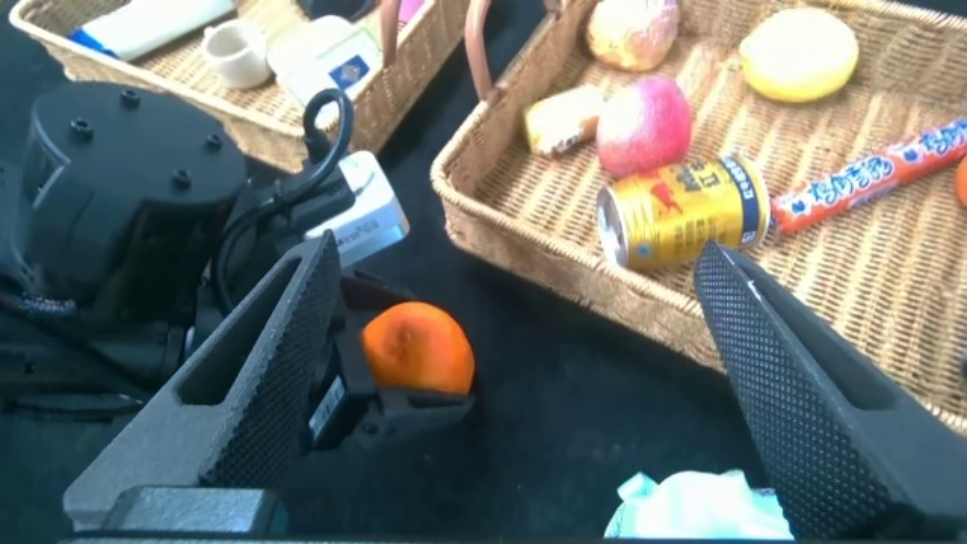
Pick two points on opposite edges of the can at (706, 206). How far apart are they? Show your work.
Physical size ≈ 10.8 cm
Edges: (598, 231), (766, 193)
Size in the image = √((766 − 598)² + (231 − 193)²) = 172 px
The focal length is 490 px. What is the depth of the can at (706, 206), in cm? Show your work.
Depth = focal length × physical size / size in the image = 490 × 10.8 / 172 = 30.8 cm
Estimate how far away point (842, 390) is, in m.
0.084
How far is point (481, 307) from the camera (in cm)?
36.0
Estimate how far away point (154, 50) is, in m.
0.526
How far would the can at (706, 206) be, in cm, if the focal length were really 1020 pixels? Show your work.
Depth = focal length × physical size / size in the image = 1020 × 10.8 / 172 = 64.0 cm
